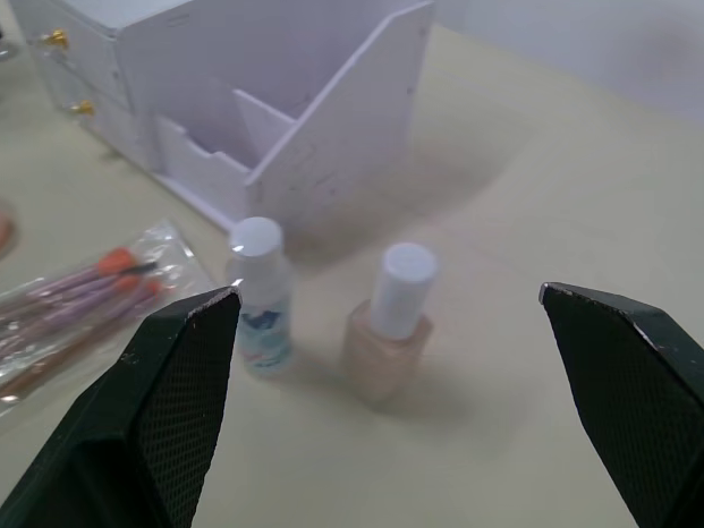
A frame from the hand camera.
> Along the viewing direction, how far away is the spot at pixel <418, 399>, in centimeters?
26.2
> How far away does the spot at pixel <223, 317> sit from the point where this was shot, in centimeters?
9.0
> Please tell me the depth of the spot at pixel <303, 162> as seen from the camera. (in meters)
0.303
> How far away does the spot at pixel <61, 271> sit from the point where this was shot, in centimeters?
29.6
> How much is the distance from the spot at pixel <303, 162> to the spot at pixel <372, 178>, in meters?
0.112
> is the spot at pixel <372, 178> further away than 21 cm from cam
yes
